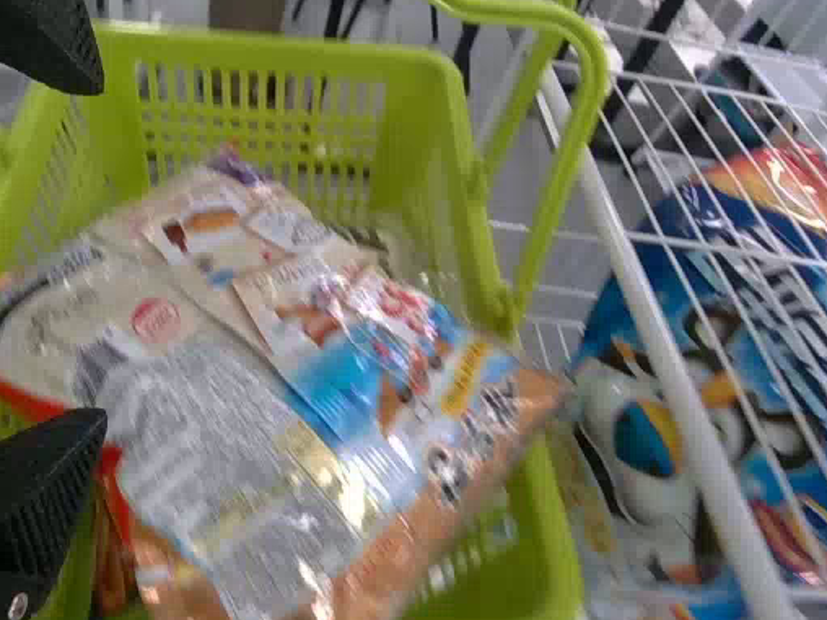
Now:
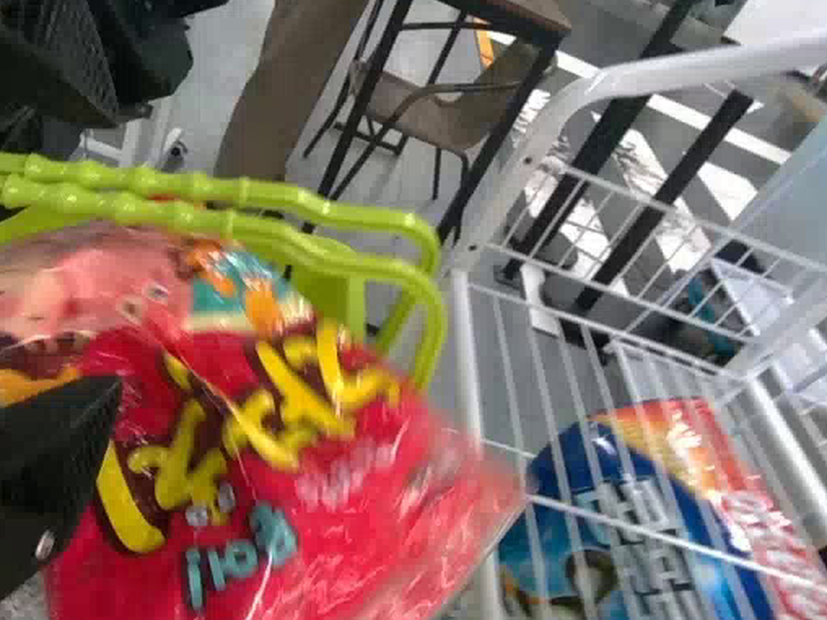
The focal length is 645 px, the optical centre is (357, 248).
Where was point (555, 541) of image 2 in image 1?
[671, 301]
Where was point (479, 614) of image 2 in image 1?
[652, 345]
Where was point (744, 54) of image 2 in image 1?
out of view
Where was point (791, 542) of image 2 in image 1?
out of view
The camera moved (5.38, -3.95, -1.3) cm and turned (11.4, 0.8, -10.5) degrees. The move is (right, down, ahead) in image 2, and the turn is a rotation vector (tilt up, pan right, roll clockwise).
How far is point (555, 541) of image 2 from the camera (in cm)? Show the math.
Match in image 1: (671, 301)
Lens distortion: small
Corrected for the turn = (671, 301) rotated by (-11.4, -0.8, 10.5) degrees = (647, 492)
Parallax in x = 647 - 555 = 92 px
Pixels from centre = 647 - 357 = 290 px
Depth = (focal length × move right - pixels from centre × move ahead) / parallax = (645 × 5.38 - 290 × (-1.3)) / 92 = (3470.1 - (-377)) / 92 = 3847.1 / 92 = 41.8 cm
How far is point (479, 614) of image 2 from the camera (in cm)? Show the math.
Match in image 1: (652, 345)
Lens distortion: small
Corrected for the turn = (652, 345) rotated by (-11.4, -0.8, 10.5) degrees = (623, 536)
Parallax in x = 623 - 479 = 144 px
Pixels from centre = 623 - 357 = 266 px
Depth = (focal length × move right - pixels from centre × move ahead) / parallax = (645 × 5.38 - 266 × (-1.3)) / 144 = (3470.1 - (-345.8)) / 144 = 3815.9 / 144 = 26.5 cm
